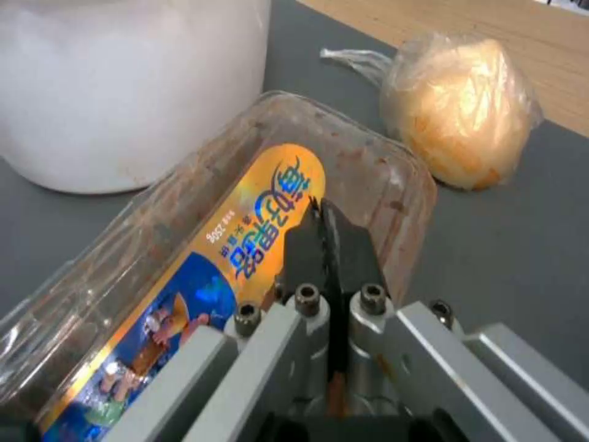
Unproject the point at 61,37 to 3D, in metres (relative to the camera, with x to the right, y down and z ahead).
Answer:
(-0.095, -0.056, 0.120)

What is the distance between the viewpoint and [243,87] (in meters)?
0.199

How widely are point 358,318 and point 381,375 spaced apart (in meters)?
0.015

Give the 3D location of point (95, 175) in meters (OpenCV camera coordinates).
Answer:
(-0.112, -0.019, 0.166)

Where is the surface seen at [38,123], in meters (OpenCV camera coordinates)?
(-0.122, -0.035, 0.140)

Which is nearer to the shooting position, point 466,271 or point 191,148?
point 466,271

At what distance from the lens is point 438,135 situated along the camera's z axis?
0.575 feet

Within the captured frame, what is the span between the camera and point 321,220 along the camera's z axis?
13.0 centimetres

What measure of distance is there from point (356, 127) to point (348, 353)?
0.139 metres

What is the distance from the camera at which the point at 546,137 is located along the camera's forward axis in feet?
0.727

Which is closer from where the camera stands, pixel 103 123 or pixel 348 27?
pixel 103 123

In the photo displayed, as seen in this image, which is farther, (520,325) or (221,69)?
(221,69)

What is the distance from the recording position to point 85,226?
0.527ft

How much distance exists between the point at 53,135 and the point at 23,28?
4.2 centimetres

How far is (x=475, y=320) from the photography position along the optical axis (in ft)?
0.455

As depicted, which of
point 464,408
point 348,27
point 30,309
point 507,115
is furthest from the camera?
point 348,27

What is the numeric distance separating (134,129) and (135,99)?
1.4 centimetres

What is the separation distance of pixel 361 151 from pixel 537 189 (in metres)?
0.114

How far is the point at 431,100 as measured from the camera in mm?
174

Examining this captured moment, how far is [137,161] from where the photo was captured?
171 millimetres

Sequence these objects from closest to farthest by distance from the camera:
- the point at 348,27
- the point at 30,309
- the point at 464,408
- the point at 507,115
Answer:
the point at 464,408, the point at 30,309, the point at 507,115, the point at 348,27

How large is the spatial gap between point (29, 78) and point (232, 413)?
0.141 meters

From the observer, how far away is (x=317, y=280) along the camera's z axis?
4.05 inches
